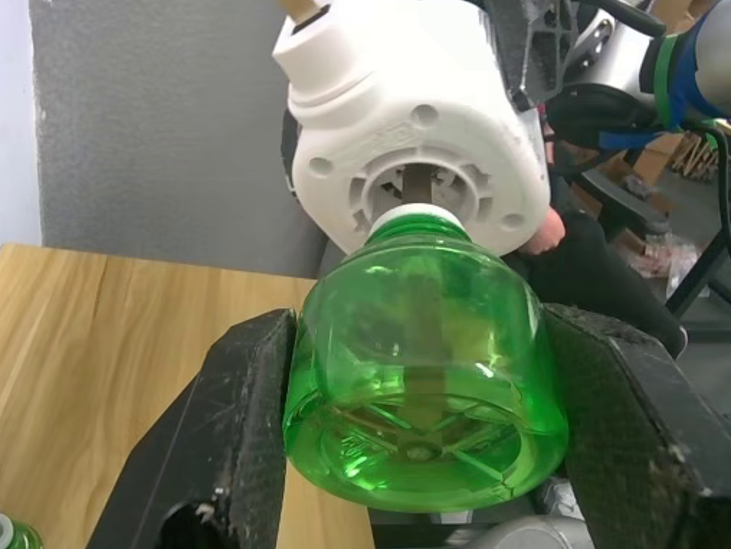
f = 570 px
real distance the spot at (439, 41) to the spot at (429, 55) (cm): 0.6
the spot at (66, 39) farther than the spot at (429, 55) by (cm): 53.0
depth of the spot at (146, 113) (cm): 72.0
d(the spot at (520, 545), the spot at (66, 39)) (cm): 68.5
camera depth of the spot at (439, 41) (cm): 11.5
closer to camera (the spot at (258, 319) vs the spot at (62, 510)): spot at (258, 319)
